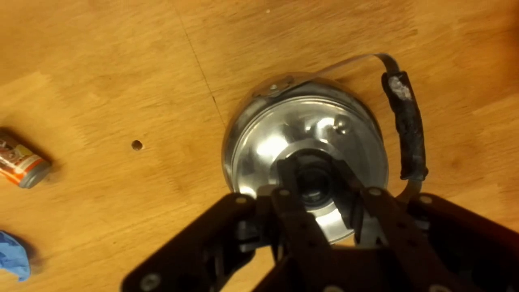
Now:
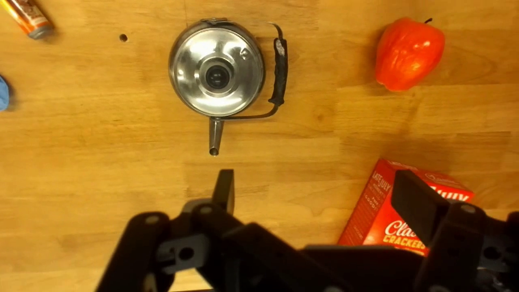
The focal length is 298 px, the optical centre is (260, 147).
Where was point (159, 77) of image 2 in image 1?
[198, 180]
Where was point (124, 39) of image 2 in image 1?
[138, 146]
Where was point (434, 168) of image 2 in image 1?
out of view
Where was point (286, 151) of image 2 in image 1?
hidden
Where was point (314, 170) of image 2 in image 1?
hidden
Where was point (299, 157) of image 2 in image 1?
hidden
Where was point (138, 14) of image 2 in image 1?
[145, 108]
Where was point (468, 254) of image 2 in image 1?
on the gripper
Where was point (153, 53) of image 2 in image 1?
[181, 152]
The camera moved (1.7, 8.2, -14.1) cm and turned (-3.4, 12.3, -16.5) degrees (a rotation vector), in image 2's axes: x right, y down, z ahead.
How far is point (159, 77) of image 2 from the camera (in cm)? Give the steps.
Match in image 1: (198, 180)
Lens distortion: small
Without the rotation = (198, 180) rotated by (3.4, -12.3, 16.5) degrees = (123, 134)
Shift in y = 134 − 77 = 57 px
Pixels from centre = 134 − 147 = -13 px
Depth = (focal length × move down − pixels from centre × move ahead) / shift = (298 × 8.2 − (-13) × (-14.1)) / 57 = (2443.6 − 183.3) / 57 = 2260.3 / 57 = 39.7 cm
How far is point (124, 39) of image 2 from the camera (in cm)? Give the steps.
Match in image 1: (138, 146)
Lens distortion: small
Without the rotation = (138, 146) rotated by (3.4, -12.3, 16.5) degrees = (64, 78)
Shift in x = 64 − 124 = -60 px
Pixels from centre = 64 − 260 = -196 px
Depth = (focal length × move right − pixels from centre × move ahead) / shift = (298 × 1.7 − (-196) × (-14.1)) / (-60) = (506.6 − 2763.6) / (-60) = -2257 / (-60) = 37.6 cm
